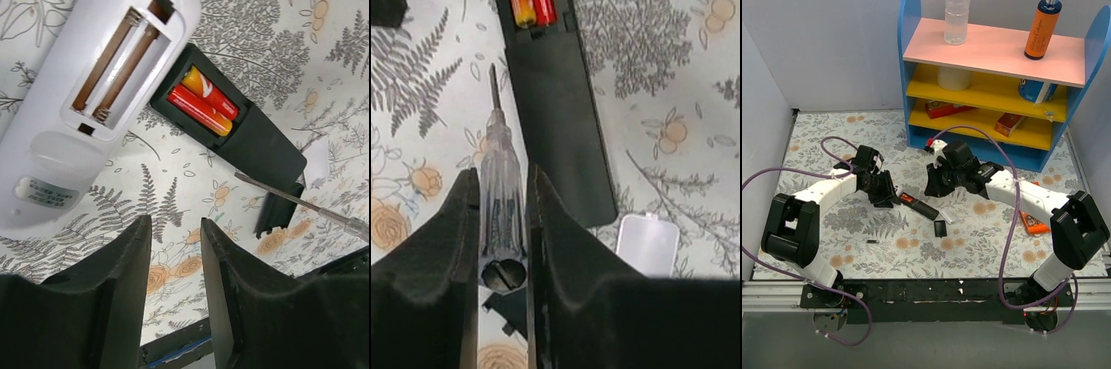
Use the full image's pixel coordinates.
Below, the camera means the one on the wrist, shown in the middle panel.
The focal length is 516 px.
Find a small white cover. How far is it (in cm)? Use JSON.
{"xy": [650, 244], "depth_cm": 24.9}
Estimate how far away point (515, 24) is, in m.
0.252
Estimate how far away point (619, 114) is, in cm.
25.0
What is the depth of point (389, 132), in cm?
29.4
